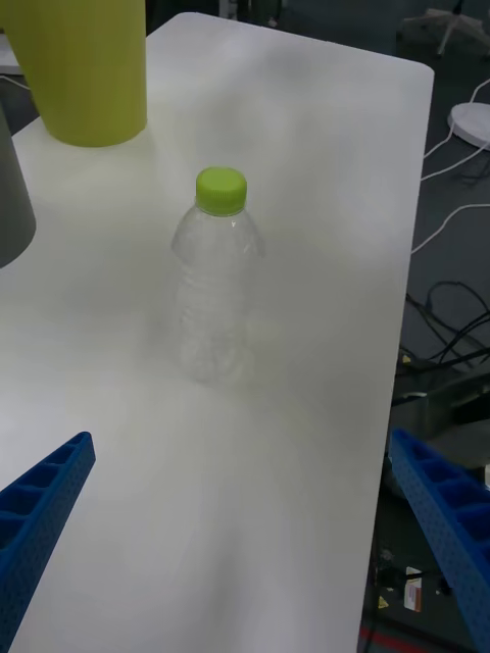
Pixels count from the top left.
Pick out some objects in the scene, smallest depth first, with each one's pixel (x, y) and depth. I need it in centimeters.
- clear plastic bottle: [217, 245], 25.3 cm
- yellow-green bin: [83, 62], 50.1 cm
- black cable: [427, 573], 77.8 cm
- black cable: [430, 314], 145.7 cm
- black cable: [421, 310], 146.9 cm
- black cable: [429, 304], 148.6 cm
- white chair base: [469, 26], 293.0 cm

